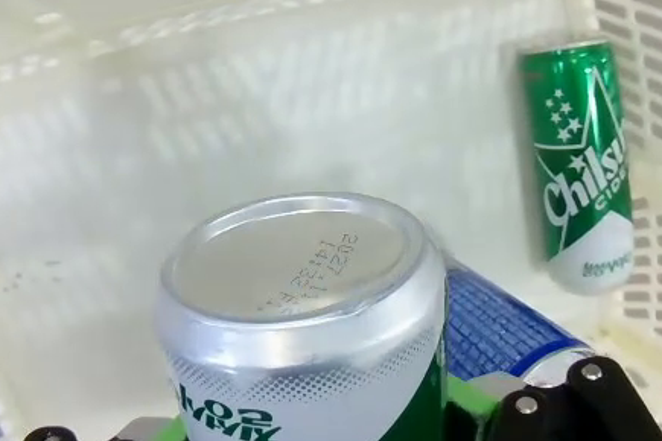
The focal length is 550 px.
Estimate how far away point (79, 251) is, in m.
0.262
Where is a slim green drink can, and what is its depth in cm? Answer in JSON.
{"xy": [300, 365], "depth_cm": 8.0}
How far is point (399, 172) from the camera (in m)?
0.279
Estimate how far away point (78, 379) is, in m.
0.272
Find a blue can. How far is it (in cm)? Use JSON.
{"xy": [499, 327], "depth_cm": 19.1}
